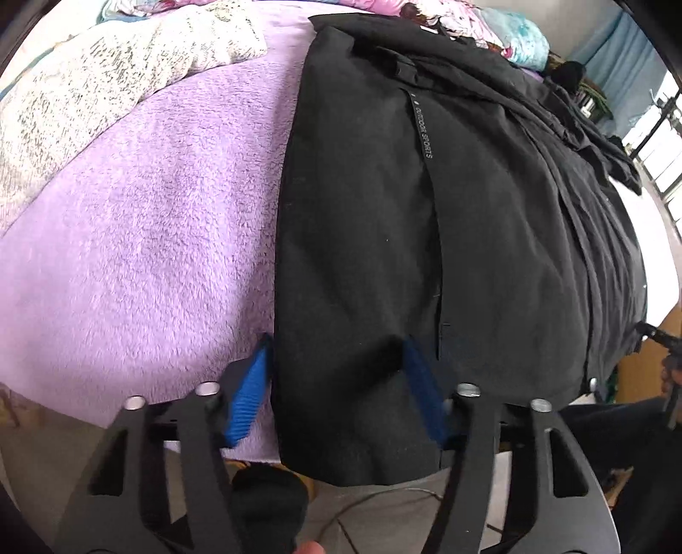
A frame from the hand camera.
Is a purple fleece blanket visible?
yep
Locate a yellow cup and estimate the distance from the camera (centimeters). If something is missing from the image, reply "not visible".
not visible
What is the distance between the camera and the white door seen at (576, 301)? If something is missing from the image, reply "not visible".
not visible
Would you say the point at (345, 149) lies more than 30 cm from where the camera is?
nope
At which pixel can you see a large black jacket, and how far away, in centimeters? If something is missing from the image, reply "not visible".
(448, 222), 14.5 cm
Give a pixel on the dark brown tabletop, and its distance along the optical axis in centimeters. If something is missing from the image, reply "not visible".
not visible
